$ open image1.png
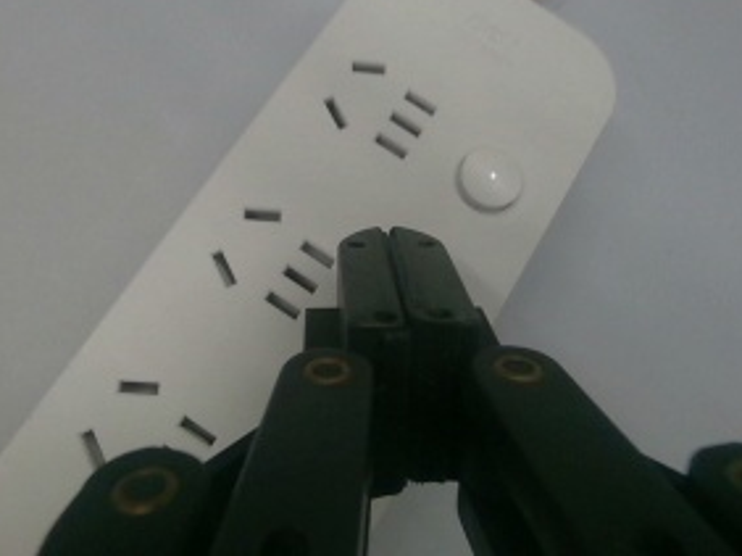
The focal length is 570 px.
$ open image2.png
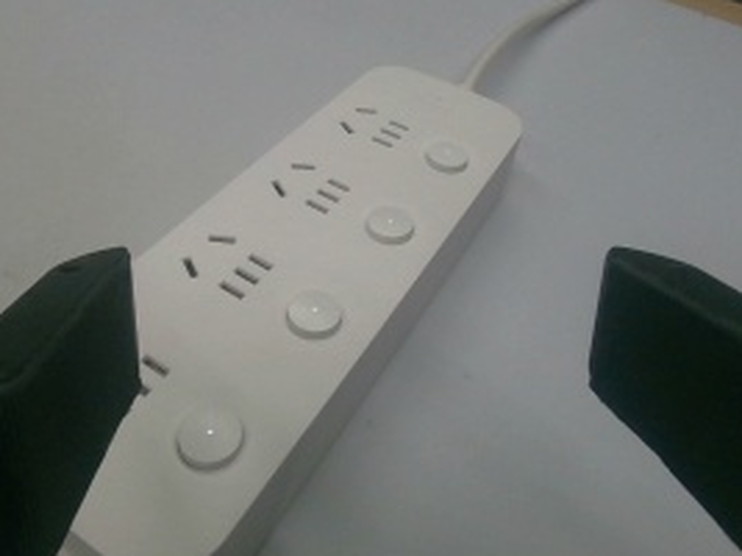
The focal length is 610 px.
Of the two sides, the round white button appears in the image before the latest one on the right.
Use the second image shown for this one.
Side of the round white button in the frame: left.
